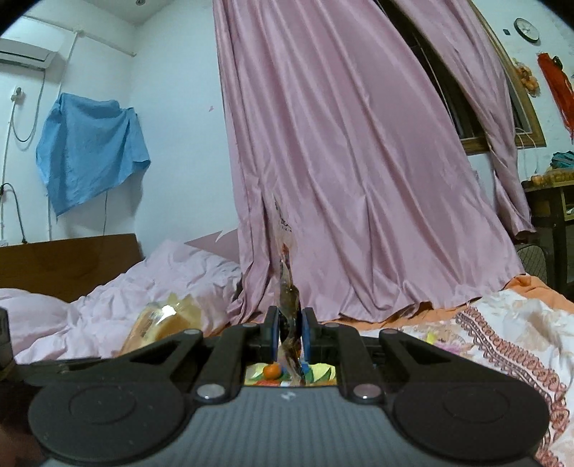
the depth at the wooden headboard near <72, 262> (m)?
roughly 1.128 metres
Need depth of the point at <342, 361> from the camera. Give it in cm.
roughly 7.2 centimetres
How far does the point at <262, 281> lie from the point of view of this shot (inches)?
roughly 43.1 inches
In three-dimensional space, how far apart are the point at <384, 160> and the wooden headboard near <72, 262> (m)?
roughly 1.659 metres
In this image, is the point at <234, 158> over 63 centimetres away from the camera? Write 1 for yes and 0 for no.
1
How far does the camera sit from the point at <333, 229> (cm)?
roughly 93.2 centimetres
